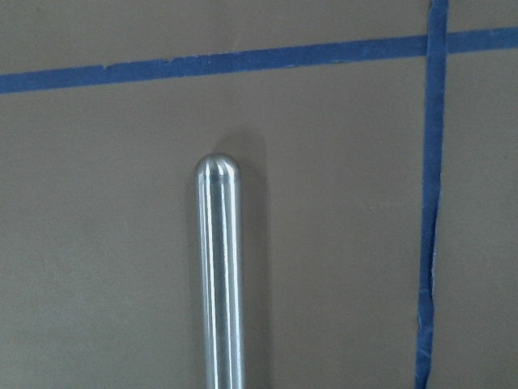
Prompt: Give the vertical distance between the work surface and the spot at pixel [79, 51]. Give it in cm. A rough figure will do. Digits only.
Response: 0

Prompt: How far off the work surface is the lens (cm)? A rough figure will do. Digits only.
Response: 20

